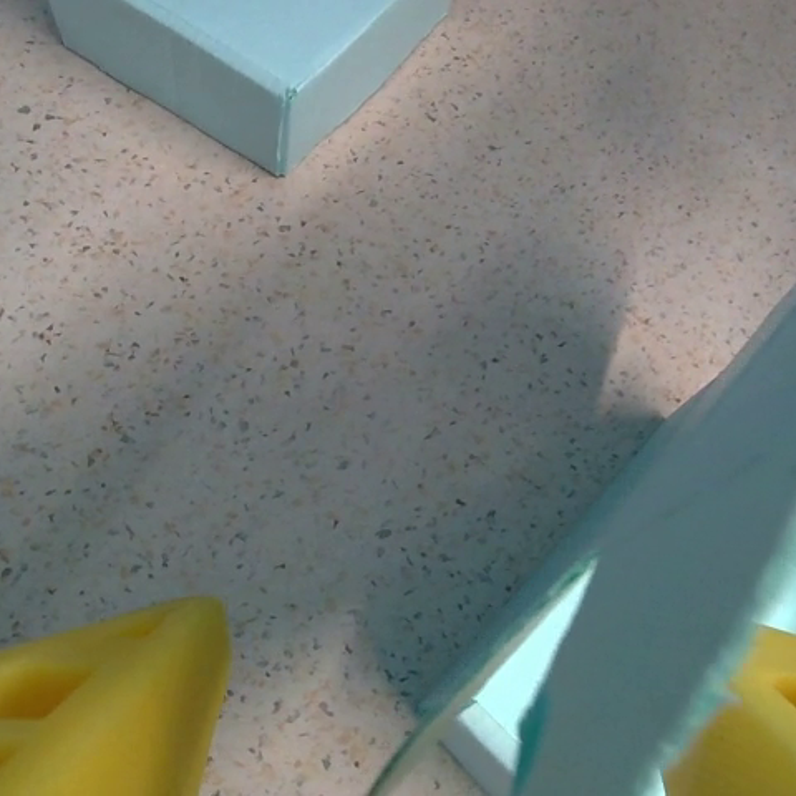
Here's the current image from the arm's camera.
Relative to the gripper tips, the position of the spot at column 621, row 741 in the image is lower.
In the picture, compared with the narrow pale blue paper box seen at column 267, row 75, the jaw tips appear lower.
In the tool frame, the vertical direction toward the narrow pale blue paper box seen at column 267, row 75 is up.
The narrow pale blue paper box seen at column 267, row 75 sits 207 millimetres from the gripper's fingertips.
